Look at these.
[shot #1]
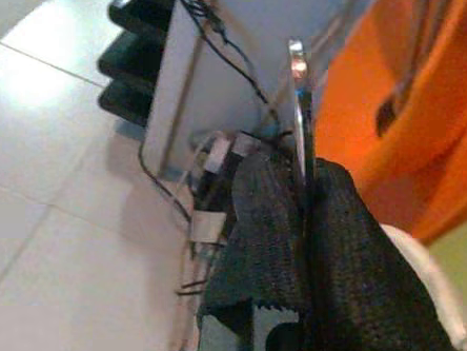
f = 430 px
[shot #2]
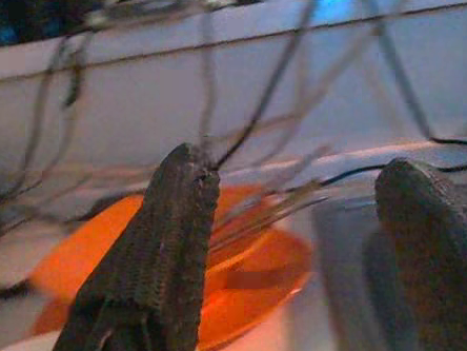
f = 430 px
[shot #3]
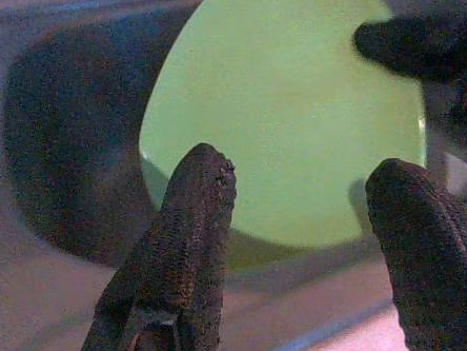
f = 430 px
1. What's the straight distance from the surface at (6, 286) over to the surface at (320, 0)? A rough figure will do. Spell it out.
twenty-one centimetres
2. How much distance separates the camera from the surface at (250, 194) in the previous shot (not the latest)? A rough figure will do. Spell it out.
forty centimetres
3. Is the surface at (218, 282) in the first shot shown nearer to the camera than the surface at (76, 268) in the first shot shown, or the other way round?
the surface at (218, 282) in the first shot shown
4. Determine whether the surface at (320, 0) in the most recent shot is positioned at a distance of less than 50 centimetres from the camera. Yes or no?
yes
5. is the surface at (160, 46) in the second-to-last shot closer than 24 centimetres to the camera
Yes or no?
no
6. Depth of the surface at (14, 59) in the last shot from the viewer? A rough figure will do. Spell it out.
thirty-four centimetres
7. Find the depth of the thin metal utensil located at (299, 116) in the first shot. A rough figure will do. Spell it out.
eight centimetres
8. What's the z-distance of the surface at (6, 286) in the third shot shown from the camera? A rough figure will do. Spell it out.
seventeen centimetres
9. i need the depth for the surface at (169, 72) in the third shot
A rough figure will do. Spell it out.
thirty-two centimetres
